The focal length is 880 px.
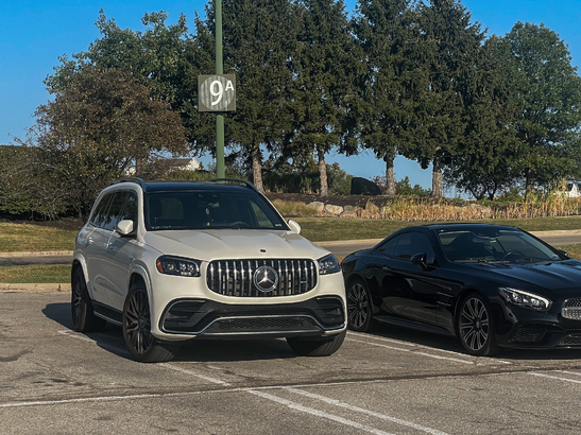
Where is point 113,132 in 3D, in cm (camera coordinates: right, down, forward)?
(-651, -314, 3228)

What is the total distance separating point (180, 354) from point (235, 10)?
46966 millimetres

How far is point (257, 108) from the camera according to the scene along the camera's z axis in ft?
162

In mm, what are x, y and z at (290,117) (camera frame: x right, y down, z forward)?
(1, -5702, 49771)

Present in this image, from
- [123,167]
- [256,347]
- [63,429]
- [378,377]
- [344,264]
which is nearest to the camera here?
[63,429]

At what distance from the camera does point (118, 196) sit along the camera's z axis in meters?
11.0

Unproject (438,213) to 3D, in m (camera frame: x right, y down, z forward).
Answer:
(6.43, -0.16, 38.06)

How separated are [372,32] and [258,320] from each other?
47.6 meters

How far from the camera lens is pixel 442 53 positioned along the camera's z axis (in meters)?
56.2

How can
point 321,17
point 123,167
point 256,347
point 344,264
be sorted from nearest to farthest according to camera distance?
point 256,347, point 344,264, point 123,167, point 321,17

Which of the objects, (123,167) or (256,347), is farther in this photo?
(123,167)

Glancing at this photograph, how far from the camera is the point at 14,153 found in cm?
3607

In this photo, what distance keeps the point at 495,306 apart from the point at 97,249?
4.80m

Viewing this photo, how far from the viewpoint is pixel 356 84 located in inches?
2061

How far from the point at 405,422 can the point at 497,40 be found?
5924 centimetres

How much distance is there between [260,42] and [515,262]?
4306 centimetres

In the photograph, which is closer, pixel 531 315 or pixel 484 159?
pixel 531 315

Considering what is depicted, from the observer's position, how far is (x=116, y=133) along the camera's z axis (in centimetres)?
3215

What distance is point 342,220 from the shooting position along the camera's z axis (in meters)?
36.4

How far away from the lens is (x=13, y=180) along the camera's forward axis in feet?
107

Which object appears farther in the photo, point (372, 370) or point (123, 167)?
point (123, 167)

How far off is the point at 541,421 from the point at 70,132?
27102mm

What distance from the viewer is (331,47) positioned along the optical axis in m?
51.9
